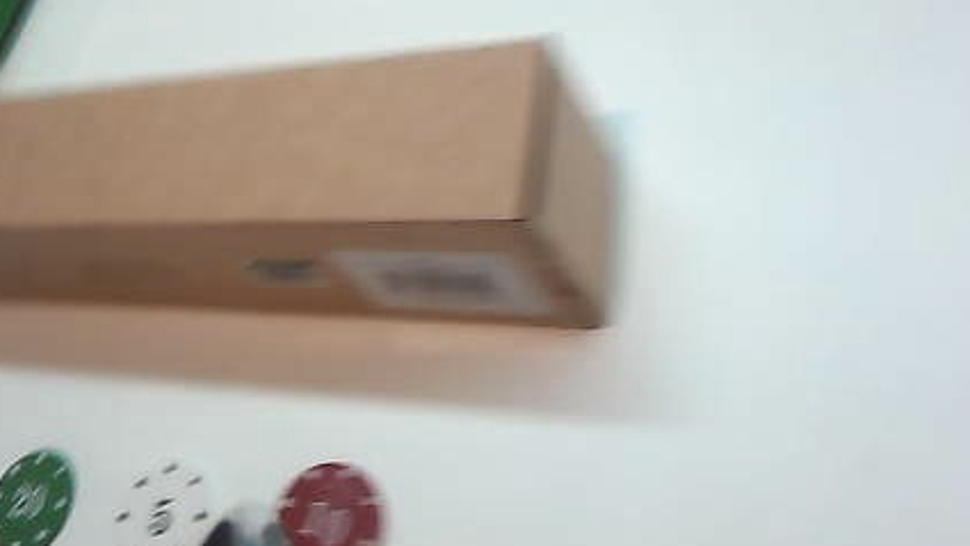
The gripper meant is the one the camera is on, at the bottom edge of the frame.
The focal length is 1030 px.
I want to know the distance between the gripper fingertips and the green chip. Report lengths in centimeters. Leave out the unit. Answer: 32.7
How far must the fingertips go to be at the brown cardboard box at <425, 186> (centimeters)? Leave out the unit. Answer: 20.9
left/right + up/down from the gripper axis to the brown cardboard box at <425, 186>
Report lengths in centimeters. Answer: 2.9 to the right; 9.2 down
